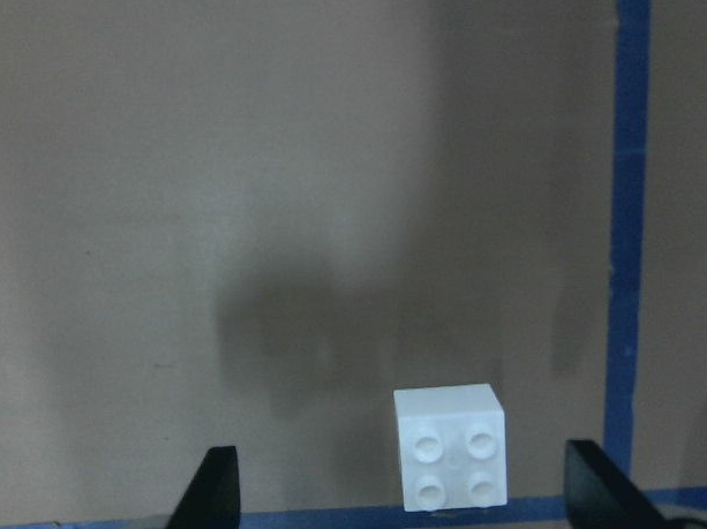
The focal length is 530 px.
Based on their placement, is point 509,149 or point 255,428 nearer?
point 509,149

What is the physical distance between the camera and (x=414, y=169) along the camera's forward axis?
0.161m

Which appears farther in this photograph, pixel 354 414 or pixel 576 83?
pixel 354 414

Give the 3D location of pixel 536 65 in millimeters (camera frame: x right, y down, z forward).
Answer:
(53, -58, 155)

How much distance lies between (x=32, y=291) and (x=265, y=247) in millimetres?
76

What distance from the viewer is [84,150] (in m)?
0.160

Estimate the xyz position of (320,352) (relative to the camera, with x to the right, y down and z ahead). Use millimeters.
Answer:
(-11, 29, 174)

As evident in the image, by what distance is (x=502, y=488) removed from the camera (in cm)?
16.2

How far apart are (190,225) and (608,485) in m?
0.132

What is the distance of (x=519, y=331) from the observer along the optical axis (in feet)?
0.565

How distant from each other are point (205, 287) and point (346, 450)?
72 mm

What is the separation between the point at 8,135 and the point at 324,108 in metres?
0.095

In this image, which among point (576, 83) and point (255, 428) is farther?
point (255, 428)

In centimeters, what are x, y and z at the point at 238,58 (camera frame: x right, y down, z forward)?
(-3.3, -6.0, 15.5)

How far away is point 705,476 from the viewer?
0.184 meters

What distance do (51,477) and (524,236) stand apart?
7.03 inches

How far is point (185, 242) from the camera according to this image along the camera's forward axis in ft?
0.546

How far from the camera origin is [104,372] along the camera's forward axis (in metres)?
0.176

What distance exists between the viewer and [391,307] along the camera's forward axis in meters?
0.171

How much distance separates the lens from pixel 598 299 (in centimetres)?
17.0

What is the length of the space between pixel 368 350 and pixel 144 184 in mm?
87
